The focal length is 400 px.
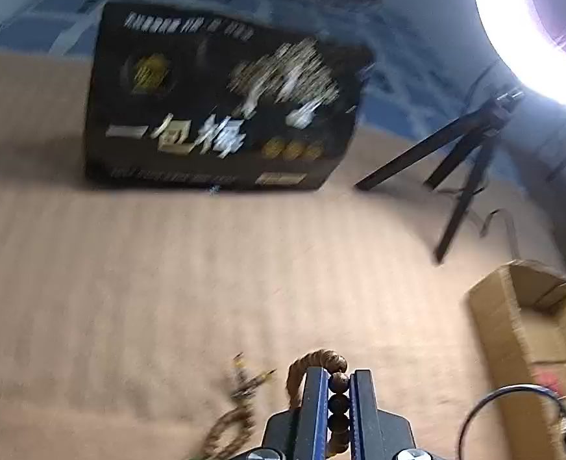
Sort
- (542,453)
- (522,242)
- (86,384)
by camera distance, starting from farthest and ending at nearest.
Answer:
(522,242) > (542,453) > (86,384)

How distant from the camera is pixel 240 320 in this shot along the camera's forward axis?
288mm

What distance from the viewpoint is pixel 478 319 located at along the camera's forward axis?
366mm

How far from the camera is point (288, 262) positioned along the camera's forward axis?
1.118 feet

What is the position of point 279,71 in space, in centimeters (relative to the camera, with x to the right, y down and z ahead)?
(-0.6, -13.1, 31.2)

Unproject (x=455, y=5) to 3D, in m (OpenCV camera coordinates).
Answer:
(0.683, -0.979, 1.394)

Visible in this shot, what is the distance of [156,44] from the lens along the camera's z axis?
0.26 meters

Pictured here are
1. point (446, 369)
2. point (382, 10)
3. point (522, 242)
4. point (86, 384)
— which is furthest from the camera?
point (382, 10)

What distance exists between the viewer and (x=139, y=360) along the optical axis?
0.24m

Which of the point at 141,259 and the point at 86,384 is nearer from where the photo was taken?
the point at 86,384

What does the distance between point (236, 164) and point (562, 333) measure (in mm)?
434

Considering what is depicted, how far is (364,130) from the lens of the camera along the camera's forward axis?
54.3cm

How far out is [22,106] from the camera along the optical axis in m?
0.34

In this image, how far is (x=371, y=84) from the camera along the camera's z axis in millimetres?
716

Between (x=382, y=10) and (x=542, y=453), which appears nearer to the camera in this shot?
(x=542, y=453)

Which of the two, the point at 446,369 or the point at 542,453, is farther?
the point at 446,369

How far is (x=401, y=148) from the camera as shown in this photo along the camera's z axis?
55.0cm

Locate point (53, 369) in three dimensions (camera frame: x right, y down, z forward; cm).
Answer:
(-14.9, 8.2, 21.3)

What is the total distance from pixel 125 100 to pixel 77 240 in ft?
0.36

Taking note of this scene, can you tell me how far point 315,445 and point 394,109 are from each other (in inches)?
26.70

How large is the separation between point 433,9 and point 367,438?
1.76m

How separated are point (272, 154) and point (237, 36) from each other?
11.0 cm

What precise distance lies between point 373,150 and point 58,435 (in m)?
0.47
